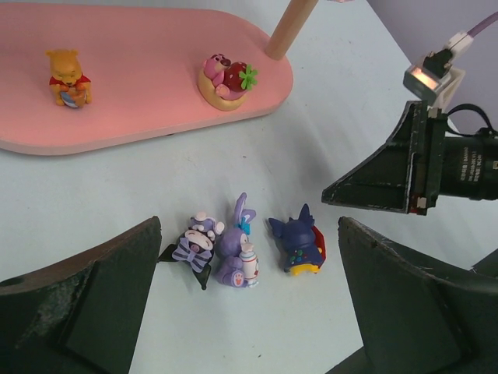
The yellow bear @ (68, 75) length? [cm] A rough figure will do. -> 5 cm
Need the farther of the light wooden post @ (289, 26) and the yellow bear @ (68, 75) from the camera. -> the light wooden post
Range to the blue-purple rabbit @ (237, 252)? [cm] A rough figure will do. -> 28 cm
